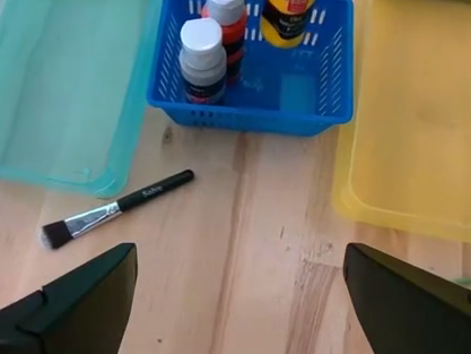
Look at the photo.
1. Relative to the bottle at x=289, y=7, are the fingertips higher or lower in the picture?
Lower
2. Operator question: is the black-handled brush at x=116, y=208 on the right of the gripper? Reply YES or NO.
NO
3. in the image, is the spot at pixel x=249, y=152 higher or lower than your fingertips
Higher
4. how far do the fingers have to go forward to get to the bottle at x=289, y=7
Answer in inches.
7 inches
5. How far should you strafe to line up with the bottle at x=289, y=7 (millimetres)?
Right 43 millimetres
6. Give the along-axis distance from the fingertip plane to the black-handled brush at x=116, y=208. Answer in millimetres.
183 millimetres
